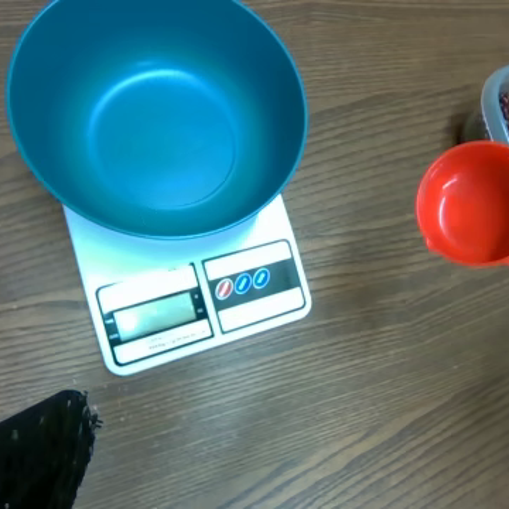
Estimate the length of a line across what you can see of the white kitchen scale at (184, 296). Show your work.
True size ≈ 15.0 cm
Opposite edges: (86, 294), (292, 237)
Apparent size = √((292 − 86)² + (294 − 237)²) = 214 px
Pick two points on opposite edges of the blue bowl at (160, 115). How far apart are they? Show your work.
True size ≈ 16.5 cm
Opposite edges: (9, 119), (307, 119)
Apparent size = 307 − 9 = 298 px
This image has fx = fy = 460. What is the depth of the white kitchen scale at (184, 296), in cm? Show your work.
Distance from the camera = focal length × true size ÷ apparent size = 460 × 15.0 ÷ 214 = 32.2 cm
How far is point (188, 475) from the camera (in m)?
0.322
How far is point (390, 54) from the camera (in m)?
0.452
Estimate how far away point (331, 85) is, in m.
0.422
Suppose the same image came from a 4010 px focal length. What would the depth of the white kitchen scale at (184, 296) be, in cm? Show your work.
Distance from the camera = focal length × true size ÷ apparent size = 4010 × 15.0 ÷ 214 = 281.1 cm
